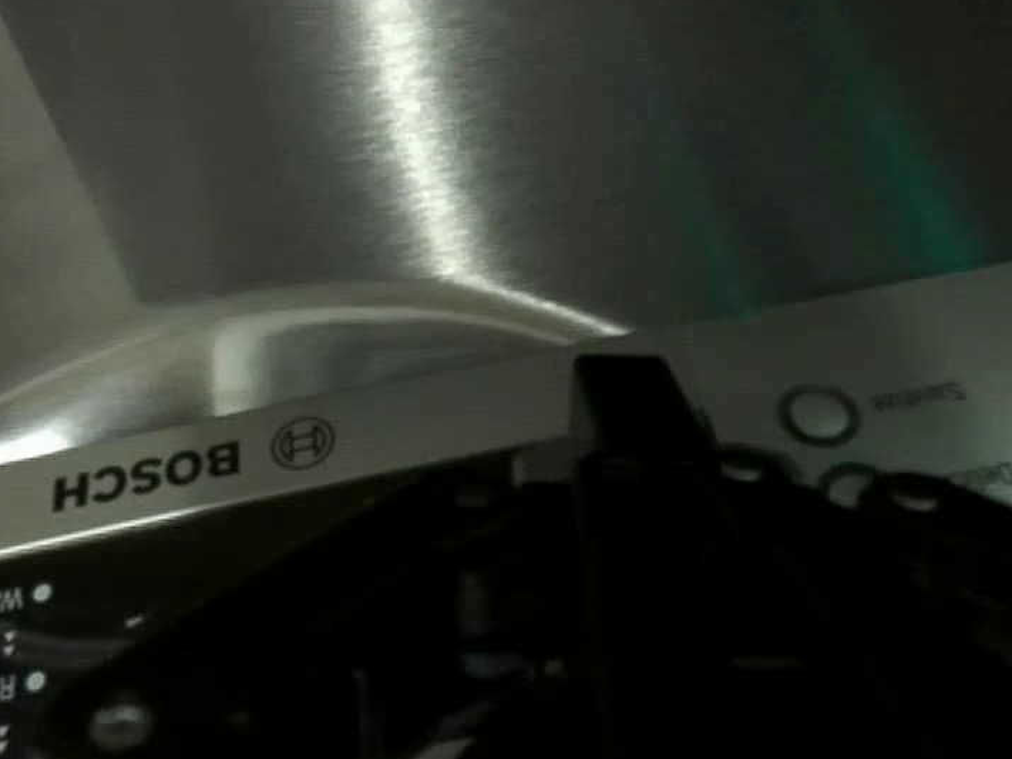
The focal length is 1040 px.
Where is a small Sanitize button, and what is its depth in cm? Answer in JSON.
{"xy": [819, 415], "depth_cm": 17.7}
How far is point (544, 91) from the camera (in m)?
0.284
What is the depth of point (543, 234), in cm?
24.3
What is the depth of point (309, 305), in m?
0.236
